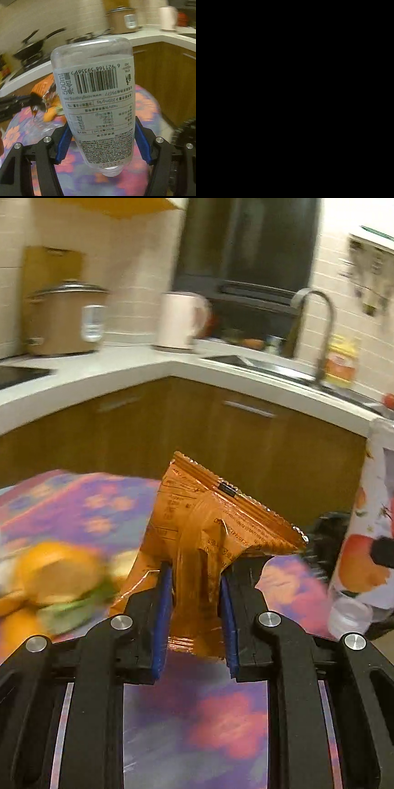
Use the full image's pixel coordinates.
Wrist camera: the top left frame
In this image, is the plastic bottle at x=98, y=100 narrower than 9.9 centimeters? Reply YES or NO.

YES

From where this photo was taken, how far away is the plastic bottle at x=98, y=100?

3.1 inches

